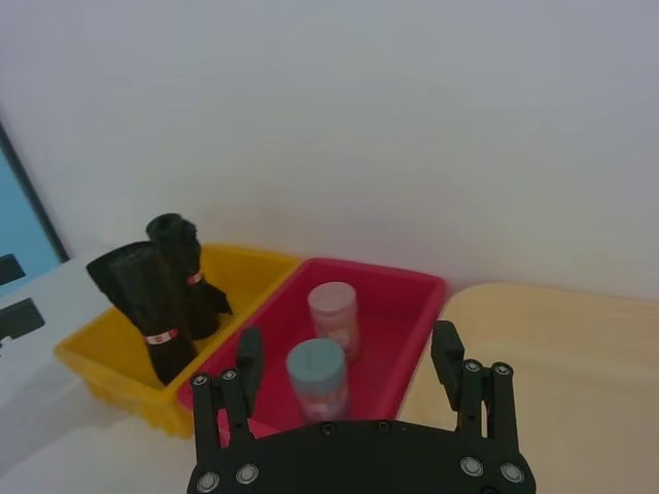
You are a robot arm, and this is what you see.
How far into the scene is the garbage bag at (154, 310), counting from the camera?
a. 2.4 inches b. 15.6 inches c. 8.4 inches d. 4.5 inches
b. 15.6 inches
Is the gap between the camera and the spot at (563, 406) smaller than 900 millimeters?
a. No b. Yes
b. Yes
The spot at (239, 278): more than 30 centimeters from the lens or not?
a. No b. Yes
b. Yes
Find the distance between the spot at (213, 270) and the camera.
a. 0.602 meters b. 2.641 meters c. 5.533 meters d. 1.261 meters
a. 0.602 meters
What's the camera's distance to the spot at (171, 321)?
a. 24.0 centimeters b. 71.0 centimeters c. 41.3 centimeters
c. 41.3 centimeters
